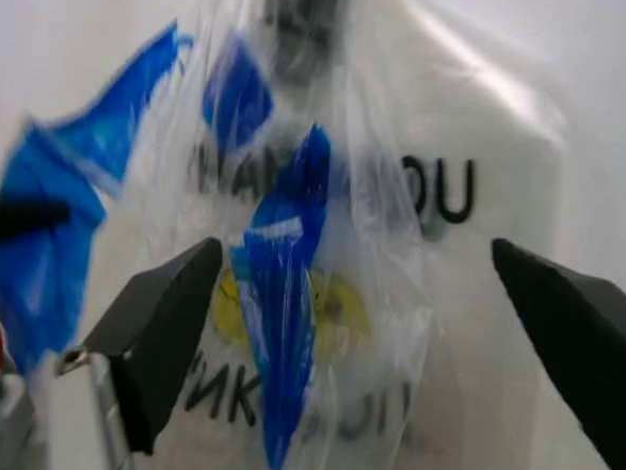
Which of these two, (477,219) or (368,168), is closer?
(477,219)

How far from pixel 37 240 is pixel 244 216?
134 mm

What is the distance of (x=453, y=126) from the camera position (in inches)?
7.81

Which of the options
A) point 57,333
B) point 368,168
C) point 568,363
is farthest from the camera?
point 368,168

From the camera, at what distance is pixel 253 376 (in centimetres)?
28.1

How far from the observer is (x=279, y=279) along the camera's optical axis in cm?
26.7

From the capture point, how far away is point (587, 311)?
8.0 centimetres

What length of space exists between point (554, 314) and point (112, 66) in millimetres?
488

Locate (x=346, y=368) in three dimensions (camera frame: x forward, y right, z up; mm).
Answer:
(261, 25, -76)

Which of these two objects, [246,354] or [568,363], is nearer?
[568,363]

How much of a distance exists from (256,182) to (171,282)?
18.7 centimetres

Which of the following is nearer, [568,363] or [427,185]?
[568,363]

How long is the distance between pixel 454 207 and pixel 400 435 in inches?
5.12

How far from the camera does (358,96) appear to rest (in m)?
0.239

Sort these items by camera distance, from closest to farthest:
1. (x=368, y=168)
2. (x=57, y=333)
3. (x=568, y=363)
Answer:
(x=568, y=363), (x=57, y=333), (x=368, y=168)

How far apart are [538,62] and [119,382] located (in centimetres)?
23.2

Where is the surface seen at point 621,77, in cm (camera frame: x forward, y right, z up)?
(17.8, 16.1, 6.2)

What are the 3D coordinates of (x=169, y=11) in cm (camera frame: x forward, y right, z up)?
(36.3, -14.9, 17.4)

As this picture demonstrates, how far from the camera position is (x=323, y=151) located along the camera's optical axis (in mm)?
258

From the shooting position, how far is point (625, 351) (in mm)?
70

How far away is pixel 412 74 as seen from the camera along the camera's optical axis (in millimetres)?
215

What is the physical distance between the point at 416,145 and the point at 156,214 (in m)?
0.230

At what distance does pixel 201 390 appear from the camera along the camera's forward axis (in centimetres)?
29.3
